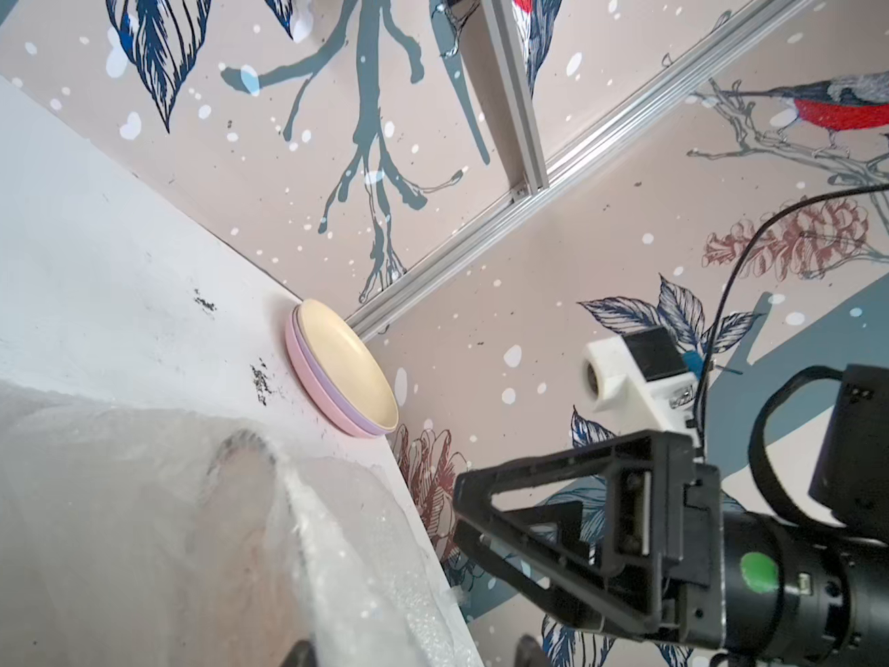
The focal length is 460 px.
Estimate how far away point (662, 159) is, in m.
0.696
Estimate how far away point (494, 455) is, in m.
0.700
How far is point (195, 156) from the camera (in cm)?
53.2
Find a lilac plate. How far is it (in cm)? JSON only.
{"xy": [338, 401], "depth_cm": 53.0}
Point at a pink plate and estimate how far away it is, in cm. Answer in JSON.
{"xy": [301, 368], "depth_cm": 53.5}
